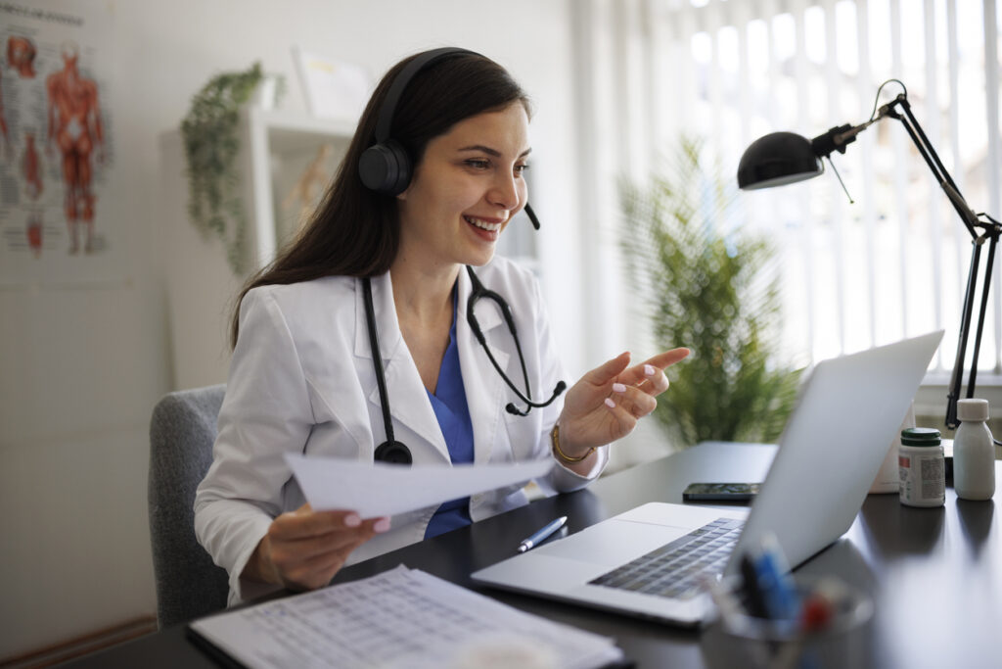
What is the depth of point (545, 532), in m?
1.06
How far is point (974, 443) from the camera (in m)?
1.17
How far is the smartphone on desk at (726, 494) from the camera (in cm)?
123.2
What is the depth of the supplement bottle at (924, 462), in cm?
114.6
